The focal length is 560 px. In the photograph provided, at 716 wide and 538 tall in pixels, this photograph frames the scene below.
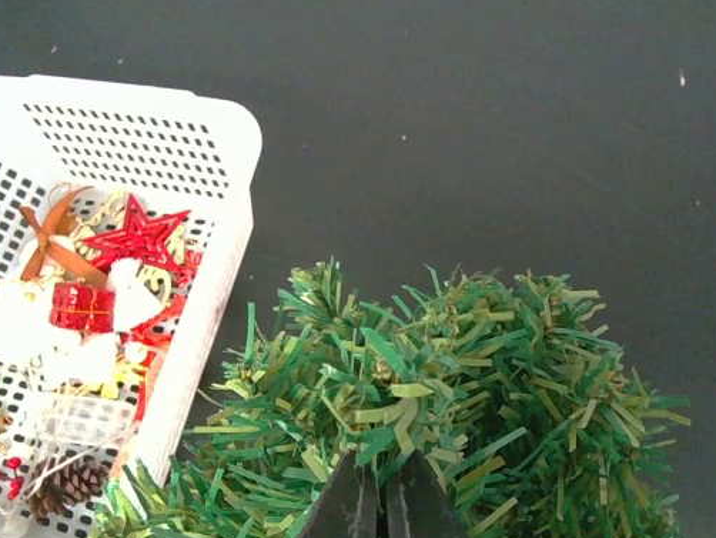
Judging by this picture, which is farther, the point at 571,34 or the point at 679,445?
the point at 571,34

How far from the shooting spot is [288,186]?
474 millimetres

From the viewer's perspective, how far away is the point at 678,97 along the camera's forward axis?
17.39 inches

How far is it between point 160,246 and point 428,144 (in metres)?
0.235

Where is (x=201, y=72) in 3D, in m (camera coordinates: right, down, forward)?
(-0.150, -0.189, 0.542)

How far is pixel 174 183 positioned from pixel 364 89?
18.4 cm

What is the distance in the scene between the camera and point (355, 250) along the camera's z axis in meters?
0.440

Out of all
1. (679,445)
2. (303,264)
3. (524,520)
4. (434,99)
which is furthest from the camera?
(434,99)

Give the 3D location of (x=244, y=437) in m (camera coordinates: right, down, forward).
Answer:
(-0.030, 0.044, 0.146)

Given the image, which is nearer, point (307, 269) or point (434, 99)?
point (307, 269)

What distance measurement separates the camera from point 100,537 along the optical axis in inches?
5.81

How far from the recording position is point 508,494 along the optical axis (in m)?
0.146

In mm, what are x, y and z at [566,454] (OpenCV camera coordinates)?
(56, 50, 148)

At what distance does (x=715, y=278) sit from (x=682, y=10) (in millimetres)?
246

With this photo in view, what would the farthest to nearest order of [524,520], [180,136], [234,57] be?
[234,57] > [180,136] > [524,520]

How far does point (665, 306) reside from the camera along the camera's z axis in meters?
0.381

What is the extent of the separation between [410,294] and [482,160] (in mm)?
128

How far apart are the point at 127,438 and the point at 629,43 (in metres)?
0.507

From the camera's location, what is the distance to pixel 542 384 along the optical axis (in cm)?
15.5

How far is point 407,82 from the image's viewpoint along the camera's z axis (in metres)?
0.495

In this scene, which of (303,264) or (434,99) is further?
(434,99)

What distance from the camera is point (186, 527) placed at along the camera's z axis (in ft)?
0.448

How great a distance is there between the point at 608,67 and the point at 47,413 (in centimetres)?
51.8
